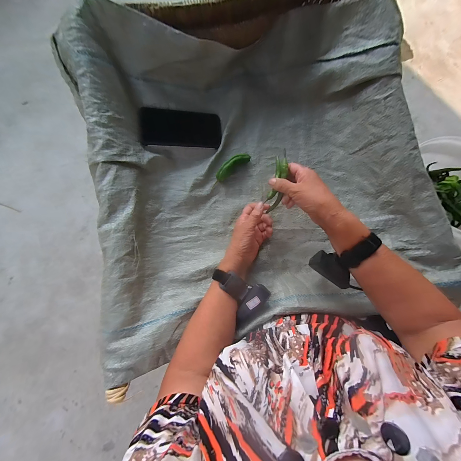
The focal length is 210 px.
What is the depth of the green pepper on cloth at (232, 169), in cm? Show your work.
Edges: (216, 181), (249, 155)
Actual size ≈ 9.4 cm
Size in the image = √((249 - 216)² + (181 - 155)²) = 42 px
Distance = focal length × actual size / size in the image = 210 × 9.4 / 42 = 47.0 cm
